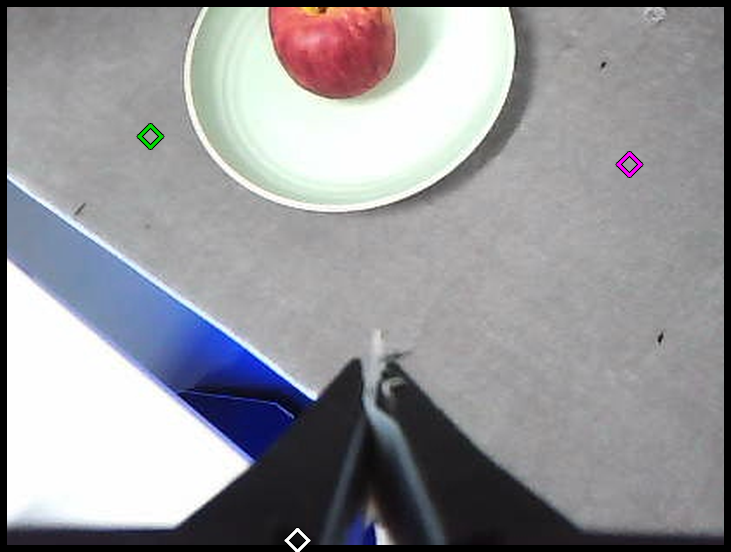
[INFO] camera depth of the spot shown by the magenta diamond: 0.441 m
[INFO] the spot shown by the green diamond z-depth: 0.491 m
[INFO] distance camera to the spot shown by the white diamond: 0.072 m
